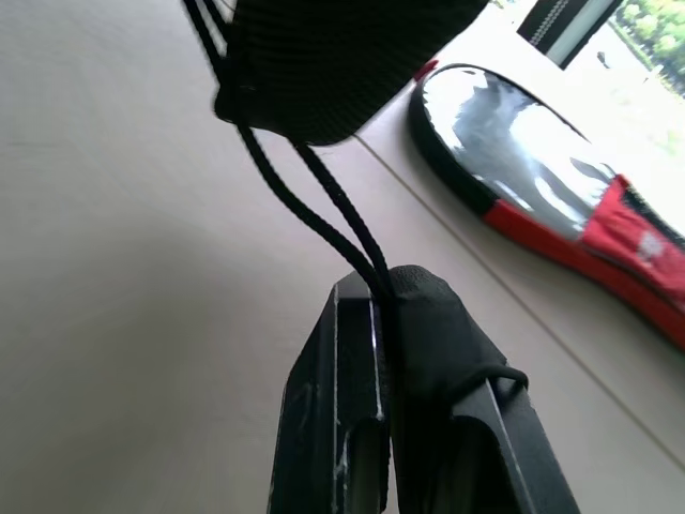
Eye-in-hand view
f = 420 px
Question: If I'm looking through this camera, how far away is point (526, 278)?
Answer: Approximately 24.6 cm

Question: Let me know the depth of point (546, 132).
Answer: Approximately 36.1 cm

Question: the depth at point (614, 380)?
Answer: Approximately 22.3 cm

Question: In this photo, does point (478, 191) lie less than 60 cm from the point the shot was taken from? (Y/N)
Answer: Y

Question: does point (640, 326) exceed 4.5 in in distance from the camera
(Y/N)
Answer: Y

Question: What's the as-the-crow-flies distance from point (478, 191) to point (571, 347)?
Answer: Approximately 10.4 cm

